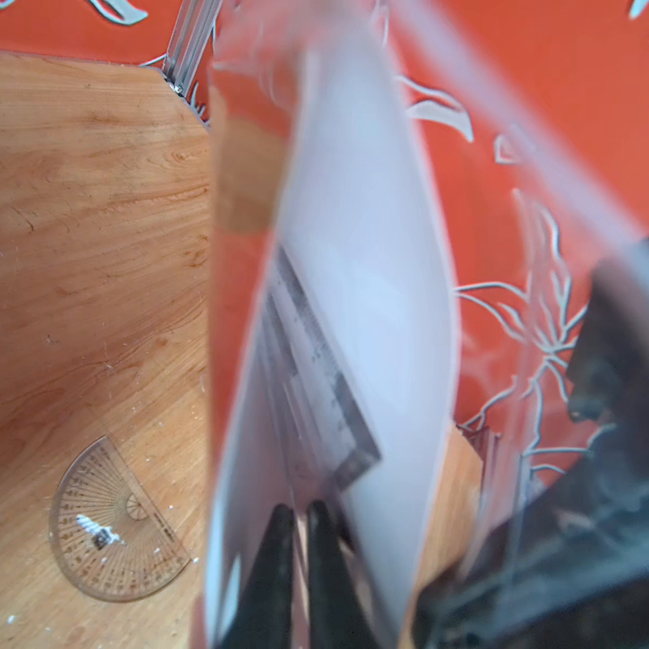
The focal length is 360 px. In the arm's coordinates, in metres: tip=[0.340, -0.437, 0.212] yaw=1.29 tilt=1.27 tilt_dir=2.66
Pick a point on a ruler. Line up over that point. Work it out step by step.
Ruler: pixel (120, 553)
Spot straight below the gripper: (118, 604)
Gap right in the image ≈ -0.006 m
Gap up in the image ≈ 0.024 m
Image right, in the arm's axes = (cos(yaw), sin(yaw)) = (cos(1.29), sin(1.29)) = (0.277, 0.961)
Image up, in the arm's axes = (-sin(yaw), cos(yaw)) = (-0.961, 0.277)
Move = gap right × image right + gap up × image up = -0.006 × (0.277, 0.961) + 0.024 × (-0.961, 0.277) = (-0.025, 0.001) m
Goal = tip + move = (0.340, -0.437) + (-0.025, 0.001) = (0.315, -0.436) m
Length of the move = √((-0.025)² + 0.001²) = 0.025 m
Lined up already (within 0.02 m)? 0.025 ≥ 0.02, so no
